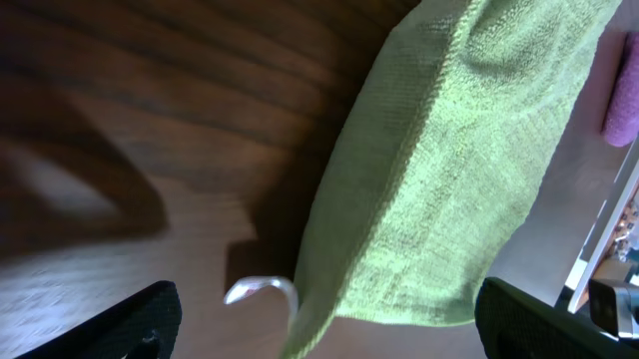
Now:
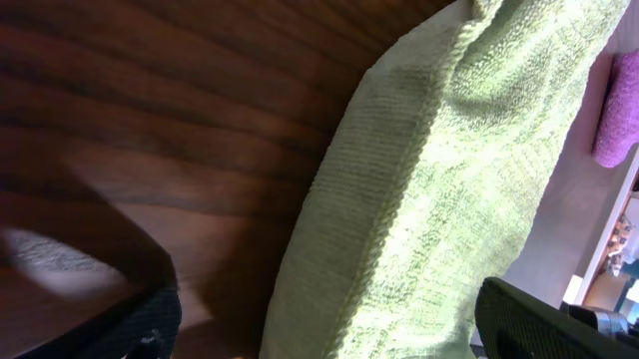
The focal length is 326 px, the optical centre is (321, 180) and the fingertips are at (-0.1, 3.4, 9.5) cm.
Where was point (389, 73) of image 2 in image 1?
[414, 27]
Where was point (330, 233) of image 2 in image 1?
[354, 173]
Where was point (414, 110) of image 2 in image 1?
[435, 56]
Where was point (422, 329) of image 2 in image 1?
[431, 281]
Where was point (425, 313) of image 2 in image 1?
[435, 266]
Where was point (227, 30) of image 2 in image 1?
out of view
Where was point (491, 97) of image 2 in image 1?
[502, 60]
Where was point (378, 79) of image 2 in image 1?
[404, 33]
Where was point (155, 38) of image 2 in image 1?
out of view
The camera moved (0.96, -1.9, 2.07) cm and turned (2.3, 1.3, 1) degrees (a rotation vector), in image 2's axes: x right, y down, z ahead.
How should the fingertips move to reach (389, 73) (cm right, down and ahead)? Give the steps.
In image 1: (414, 27)
Lens distortion: small
Without the rotation = (414, 27) rotated by (-2.3, -1.3, -1) degrees = (402, 42)
Shift in y = 42 − 73 = -31 px
Pixels from centre = 42 − 180 = -138 px
Depth = (focal length × move down − pixels from centre × move ahead) ÷ shift = (326 × (-1.9) − (-138) × 2.07) ÷ (-31) = (-619.4 − (-285.66)) ÷ (-31) = -333.74 ÷ (-31) = 10.8 cm
Right of the camera = (x − centre x) × depth ÷ focal length = (389 − 321) × 10.8 ÷ 326 = 2.3 cm
Down from the camera = (y − centre y) × depth ÷ focal length = (73 − 180) × 10.8 ÷ 326 = -3.5 cm
Offset = (right, down, depth) − fingertips = (2.3, -3.5, 10.8) − (-0.1, 3.4, 9.5) = (2.4, -6.9, 1.3) cm
Would closing now pinch that exact spot? no
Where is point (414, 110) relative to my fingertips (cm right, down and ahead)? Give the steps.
In image 1: (435, 56)
Lens distortion: small
Without the rotation = (435, 56) rotated by (-2.3, -1.3, -1) degrees = (423, 70)
Shift in y = 70 − 110 = -40 px
Pixels from centre = 70 − 180 = -110 px
Depth = (focal length × move down − pixels from centre × move ahead) ÷ shift = (326 × (-1.9) − (-110) × 2.07) ÷ (-40) = (-619.4 − (-227.7)) ÷ (-40) = -391.7 ÷ (-40) = 9.8 cm
Right of the camera = (x − centre x) × depth ÷ focal length = (414 − 321) × 9.8 ÷ 326 = 2.8 cm
Down from the camera = (y − centre y) × depth ÷ focal length = (110 − 180) × 9.8 ÷ 326 = -2.1 cm
Offset = (right, down, depth) − fingertips = (2.8, -2.1, 9.8) − (-0.1, 3.4, 9.5) = (2.9, -5.5, 0.3) cm
Would closing now pinch that exact spot? no
